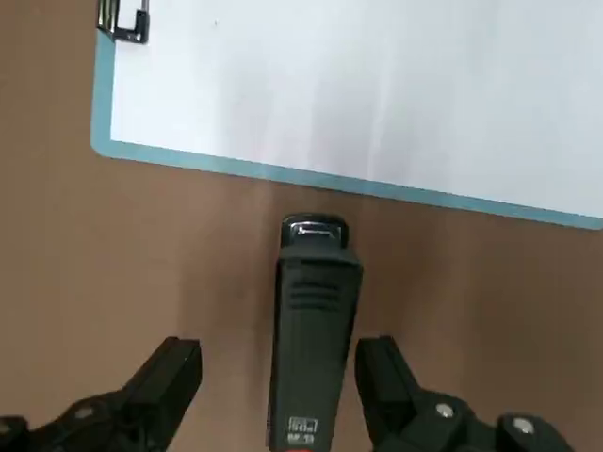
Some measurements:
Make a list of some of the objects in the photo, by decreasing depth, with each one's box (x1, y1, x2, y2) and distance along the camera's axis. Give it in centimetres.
blue whiteboard: [91, 32, 603, 230]; 21.0 cm
black metal clip: [96, 0, 150, 44]; 19.5 cm

